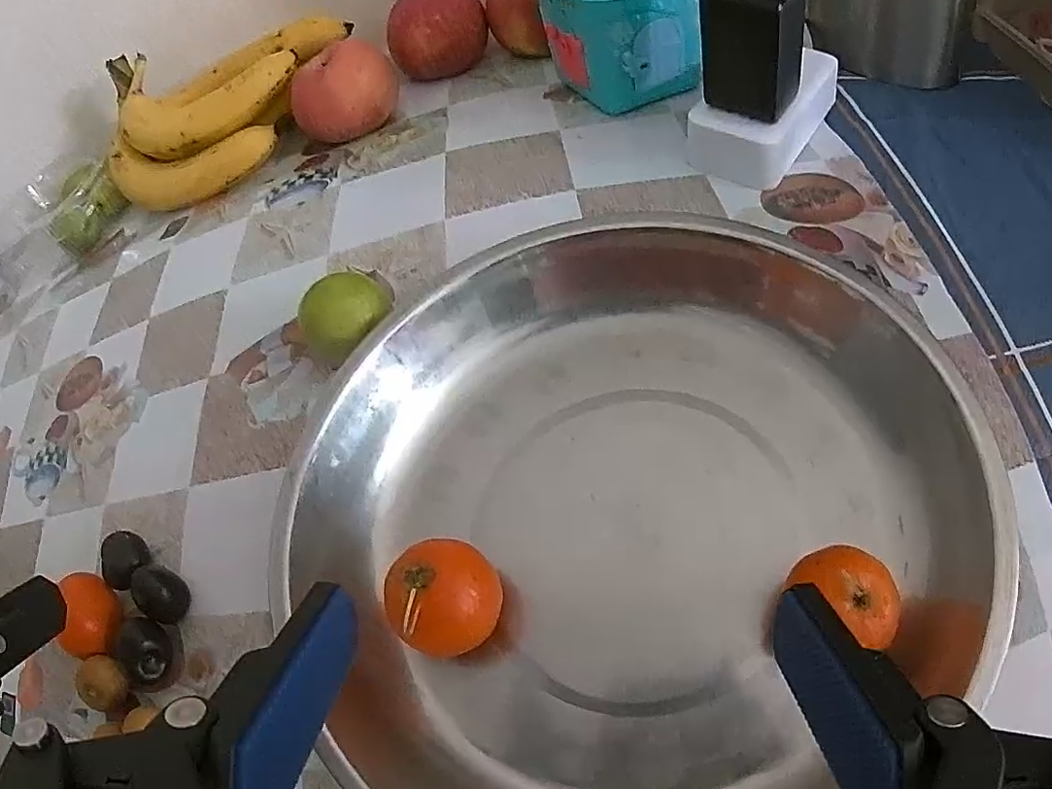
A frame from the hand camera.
Question: Any idea how wide the orange at (442, 584) is, in cm?
Answer: I'd estimate 3.5 centimetres.

Question: The steel bowl vs the orange at (442, 584), which is nearer the lens?
Answer: The orange is closer.

Question: Looking at this photo, what's the depth of the green fruit at (345, 303), in cm?
Answer: I'd say 22.2 centimetres.

